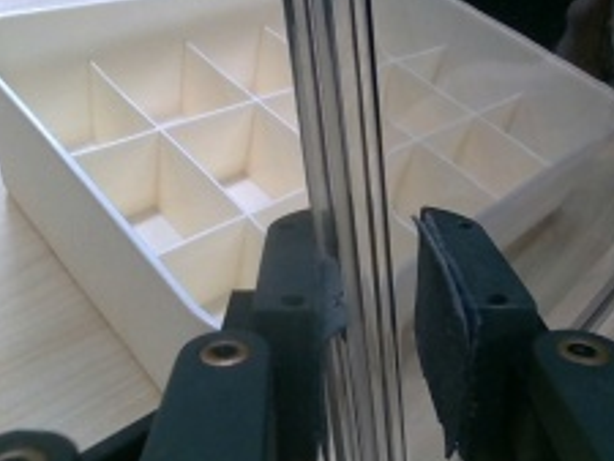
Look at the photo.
Which object, the tray located at (75, 197) or the point at (263, 77), has more distance to the camera? Reply in plain English.
=> Of the pair the tray located at (75, 197) and the point at (263, 77), the one farther out is the point at (263, 77).
Which object, the point at (94, 312) or the point at (110, 268), has more distance to the camera? Reply in plain English.
=> Of the pair the point at (94, 312) and the point at (110, 268), the one farther out is the point at (94, 312).
Which object, the point at (186, 276) or the point at (249, 203), has more distance to the camera? Reply in plain English.
=> Of the pair the point at (186, 276) and the point at (249, 203), the one farther out is the point at (249, 203).
Which object, the point at (219, 200) or the point at (28, 115), has more distance to the camera? Reply in plain English.
=> Of the pair the point at (219, 200) and the point at (28, 115), the one farther out is the point at (219, 200).
Checking: how far is the tray located at (75, 197) from the point at (219, 200) in m? Reply in plain English.
=> The vector from the tray located at (75, 197) to the point at (219, 200) has a length of 0.060 meters.
Estimate the distance that separates the point at (263, 77) and the point at (249, 203). (in m) Reply in plain English.
=> As the crow flies, the point at (263, 77) to the point at (249, 203) is 0.100 meters.
